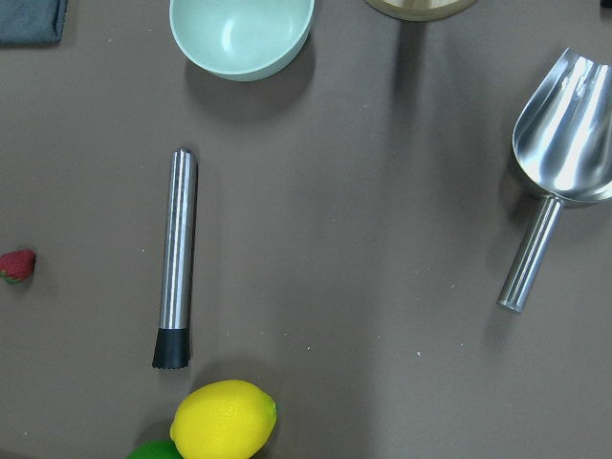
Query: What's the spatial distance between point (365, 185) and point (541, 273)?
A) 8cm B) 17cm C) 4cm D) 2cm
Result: B
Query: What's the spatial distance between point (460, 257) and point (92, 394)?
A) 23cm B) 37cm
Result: B
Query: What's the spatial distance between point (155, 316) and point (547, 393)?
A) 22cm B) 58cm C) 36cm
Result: C
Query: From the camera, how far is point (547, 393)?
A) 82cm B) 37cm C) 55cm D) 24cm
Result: B
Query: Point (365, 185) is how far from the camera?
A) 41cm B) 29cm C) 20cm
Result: A
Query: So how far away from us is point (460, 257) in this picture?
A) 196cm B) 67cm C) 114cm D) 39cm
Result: D
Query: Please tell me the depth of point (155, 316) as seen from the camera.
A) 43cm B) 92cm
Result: A
